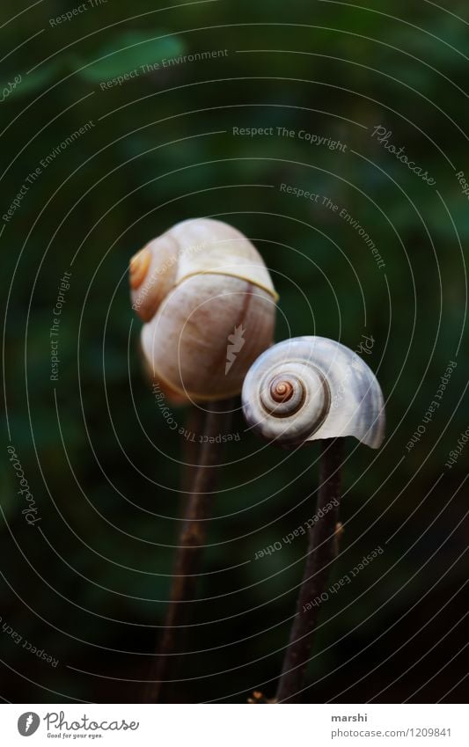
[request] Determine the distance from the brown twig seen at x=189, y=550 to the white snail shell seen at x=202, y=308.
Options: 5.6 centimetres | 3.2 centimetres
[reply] 5.6 centimetres
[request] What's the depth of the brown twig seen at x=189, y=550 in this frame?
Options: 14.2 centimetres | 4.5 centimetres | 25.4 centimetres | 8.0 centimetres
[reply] 25.4 centimetres
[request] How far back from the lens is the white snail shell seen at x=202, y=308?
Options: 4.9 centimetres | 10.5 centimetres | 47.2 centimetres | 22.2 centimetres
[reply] 22.2 centimetres
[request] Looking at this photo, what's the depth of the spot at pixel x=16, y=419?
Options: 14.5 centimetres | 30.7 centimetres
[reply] 30.7 centimetres
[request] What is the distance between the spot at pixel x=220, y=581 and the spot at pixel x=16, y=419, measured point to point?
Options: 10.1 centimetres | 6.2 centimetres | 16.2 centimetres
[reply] 6.2 centimetres
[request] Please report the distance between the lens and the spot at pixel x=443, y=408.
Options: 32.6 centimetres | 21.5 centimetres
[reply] 32.6 centimetres
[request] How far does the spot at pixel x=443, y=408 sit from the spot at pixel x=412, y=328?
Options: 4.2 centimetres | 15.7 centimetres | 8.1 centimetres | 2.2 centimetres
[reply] 2.2 centimetres
